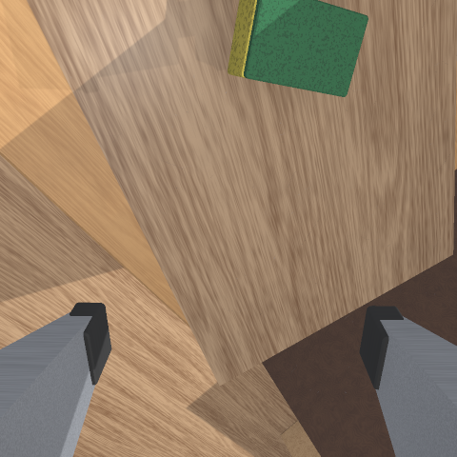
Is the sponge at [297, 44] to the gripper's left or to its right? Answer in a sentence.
With the gripper as reference, the sponge at [297, 44] sits to the right.

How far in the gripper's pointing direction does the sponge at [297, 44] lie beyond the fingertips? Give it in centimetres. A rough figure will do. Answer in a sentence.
Moving straight along its axis, the tool tip reaches the level of the sponge at [297, 44] after 19 cm.

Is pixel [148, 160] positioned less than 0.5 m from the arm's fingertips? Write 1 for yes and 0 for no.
1

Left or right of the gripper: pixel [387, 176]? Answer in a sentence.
Pixel [387, 176] is positioned to the gripper's right.

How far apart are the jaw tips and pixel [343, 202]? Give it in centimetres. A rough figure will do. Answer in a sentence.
The straight-line distance between the gripper tips and pixel [343, 202] is 29 cm.

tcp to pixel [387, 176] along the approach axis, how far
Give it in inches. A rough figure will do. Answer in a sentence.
The approach-axis offset between the TCP and pixel [387, 176] is 11 in.

